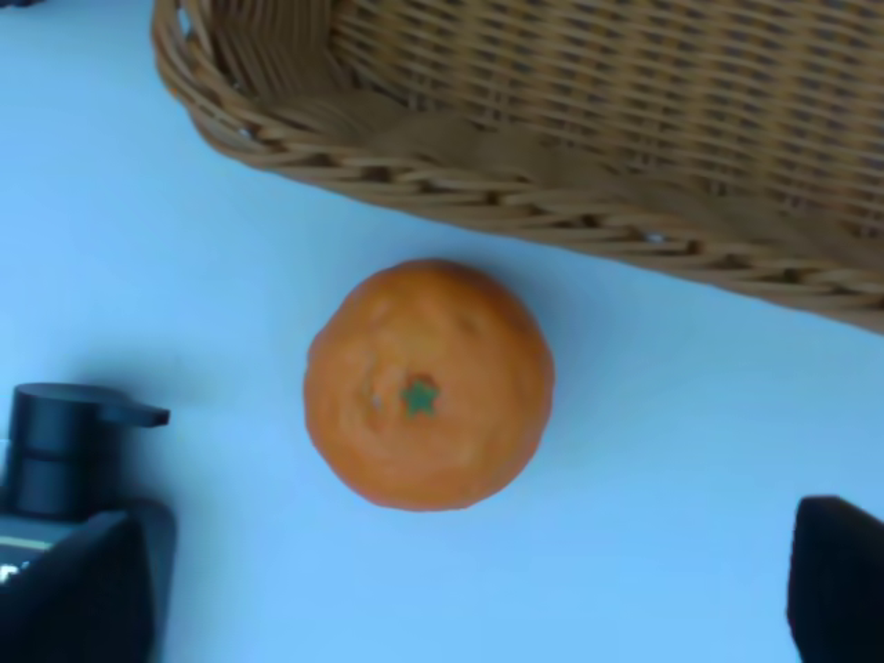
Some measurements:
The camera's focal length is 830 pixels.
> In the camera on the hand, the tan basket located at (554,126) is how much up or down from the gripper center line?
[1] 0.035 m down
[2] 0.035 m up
2
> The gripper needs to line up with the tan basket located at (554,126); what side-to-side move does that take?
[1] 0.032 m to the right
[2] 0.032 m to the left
1
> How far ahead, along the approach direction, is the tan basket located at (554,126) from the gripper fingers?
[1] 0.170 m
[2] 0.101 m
1
